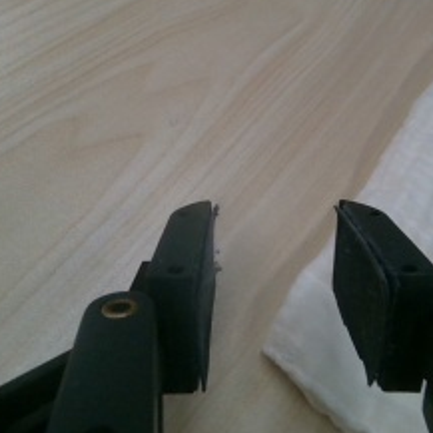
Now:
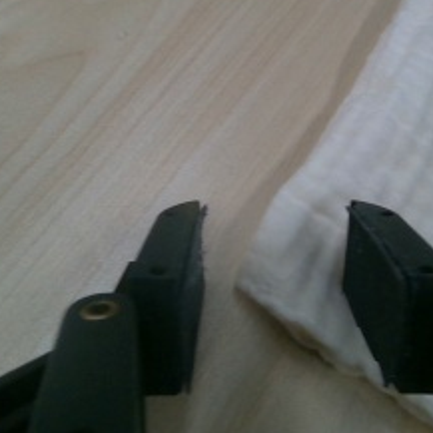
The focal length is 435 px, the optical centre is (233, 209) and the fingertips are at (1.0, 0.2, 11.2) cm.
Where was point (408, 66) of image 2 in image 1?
[415, 169]
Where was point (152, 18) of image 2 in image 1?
[200, 109]
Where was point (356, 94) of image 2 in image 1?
[370, 189]
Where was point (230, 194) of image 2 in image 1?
[259, 269]
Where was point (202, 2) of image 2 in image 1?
[242, 97]
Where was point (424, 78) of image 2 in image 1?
[428, 181]
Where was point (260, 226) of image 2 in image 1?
[285, 301]
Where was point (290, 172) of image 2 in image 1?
[310, 254]
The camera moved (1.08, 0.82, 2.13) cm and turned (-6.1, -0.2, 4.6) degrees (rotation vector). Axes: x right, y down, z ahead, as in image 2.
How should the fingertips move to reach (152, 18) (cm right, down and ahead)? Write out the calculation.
Same point in image 1: (200, 109)
Lens distortion: small
Without the rotation = (200, 109) rotated by (6.1, 0.2, -4.6) degrees = (190, 62)
Shift in y = 62 - 18 = 44 px
Pixels from centre = 62 - 209 = -147 px
Depth = (focal length * move down - pixels from centre * move ahead) / shift = (435 * 0.82 - (-147) * 2.13) / 44 = (356.7 - (-313.11)) / 44 = 669.81 / 44 = 15.2 cm
Right of the camera = (x - centre x) * depth / focal length = (152 - 233) * 15.2 / 435 = -2.8 cm
Down from the camera = (y - centre y) * depth / focal length = (18 - 209) * 15.2 / 435 = -6.7 cm
Offset = (right, down, depth) - fingertips = (-2.8, -6.7, 15.2) - (1.0, 0.2, 11.2) = (-3.8, -6.9, 4.0) cm
Would closing now pinch that exact spot? no
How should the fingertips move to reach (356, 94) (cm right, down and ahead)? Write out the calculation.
Same point in image 1: (370, 189)
Lens distortion: small
Without the rotation = (370, 189) rotated by (6.1, 0.2, -4.6) degrees = (369, 131)
Shift in y = 131 - 94 = 37 px
Pixels from centre = 131 - 209 = -78 px
Depth = (focal length * move down - pixels from centre * move ahead) / shift = (435 * 0.82 - (-78) * 2.13) / 37 = (356.7 - (-166.14)) / 37 = 522.84 / 37 = 14.1 cm
Right of the camera = (x - centre x) * depth / focal length = (356 - 233) * 14.1 / 435 = 4.0 cm
Down from the camera = (y - centre y) * depth / focal length = (94 - 209) * 14.1 / 435 = -3.7 cm
Offset = (right, down, depth) - fingertips = (4.0, -3.7, 14.1) - (1.0, 0.2, 11.2) = (3.0, -3.9, 2.9) cm
Would closing now pinch that exact spot? no
